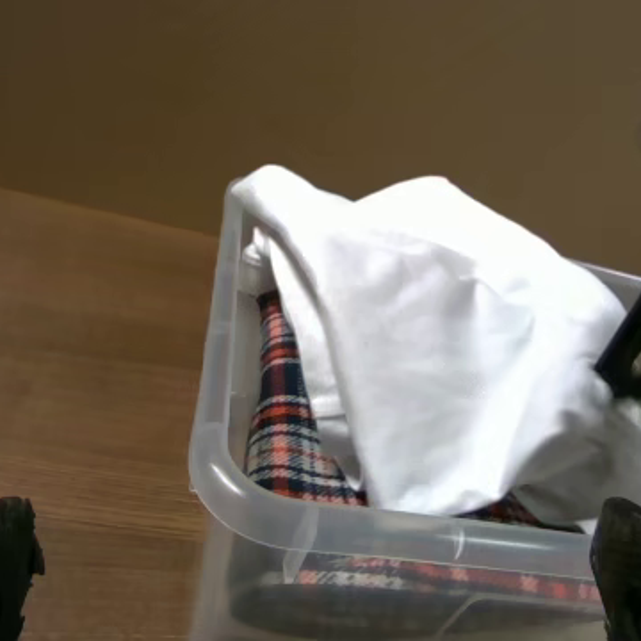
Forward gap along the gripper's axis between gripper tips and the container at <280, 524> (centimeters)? 4.0 cm
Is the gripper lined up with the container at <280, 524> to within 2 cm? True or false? false
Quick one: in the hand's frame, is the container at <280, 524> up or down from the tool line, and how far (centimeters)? down: 4.0 cm
